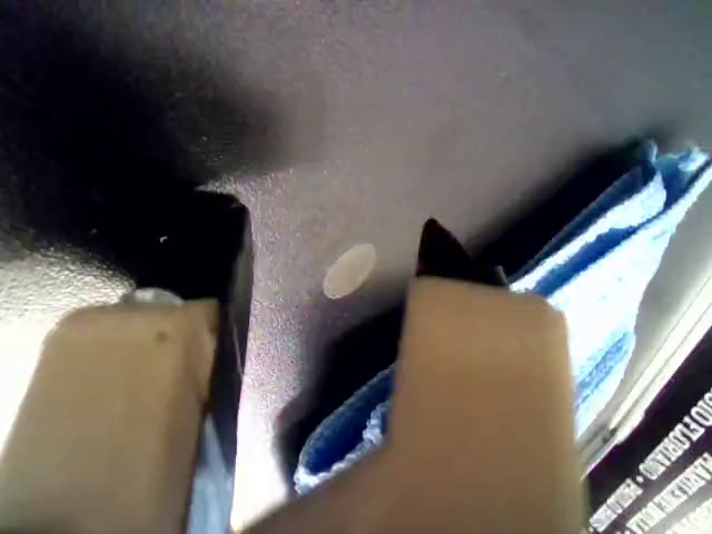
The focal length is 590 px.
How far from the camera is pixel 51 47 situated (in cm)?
9.5

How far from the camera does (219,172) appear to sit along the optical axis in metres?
0.129

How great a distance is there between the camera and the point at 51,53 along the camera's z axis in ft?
0.313
